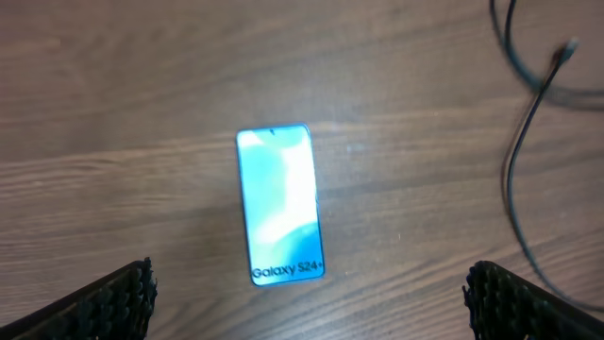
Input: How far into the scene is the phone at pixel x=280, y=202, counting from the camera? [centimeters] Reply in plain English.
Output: In camera coordinates, the phone at pixel x=280, y=202 has a depth of 31.2 cm.
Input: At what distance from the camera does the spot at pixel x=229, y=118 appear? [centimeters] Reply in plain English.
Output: The distance between the lens and the spot at pixel x=229, y=118 is 31.9 cm.
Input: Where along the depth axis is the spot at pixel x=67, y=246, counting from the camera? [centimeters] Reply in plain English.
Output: Looking through the camera, the spot at pixel x=67, y=246 is about 29.5 cm away.
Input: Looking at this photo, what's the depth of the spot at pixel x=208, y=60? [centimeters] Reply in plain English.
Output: The camera is separated from the spot at pixel x=208, y=60 by 32.2 cm.
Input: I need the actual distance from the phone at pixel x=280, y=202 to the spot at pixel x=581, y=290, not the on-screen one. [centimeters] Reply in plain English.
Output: The direct distance between the phone at pixel x=280, y=202 and the spot at pixel x=581, y=290 works out to 35.6 cm.
